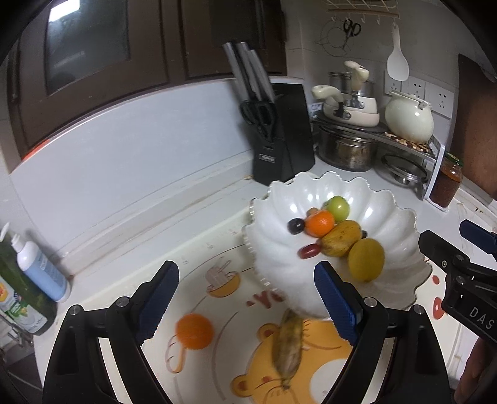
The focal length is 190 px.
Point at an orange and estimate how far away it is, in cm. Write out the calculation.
Location: (320, 223)
Endpoints: (312, 213), (326, 234)
Size in pixels = sqrt((326 - 312)^2 + (234 - 213)^2) = 25 px
Actual size: about 3.8 cm
Depth = focal length * actual size / size in pixels = 190 * 3.8 / 25 = 28.9 cm
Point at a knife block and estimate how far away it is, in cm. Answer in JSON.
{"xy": [278, 160], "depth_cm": 39.1}
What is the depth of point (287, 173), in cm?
41.5
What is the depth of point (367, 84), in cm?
34.9
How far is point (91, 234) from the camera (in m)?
0.282
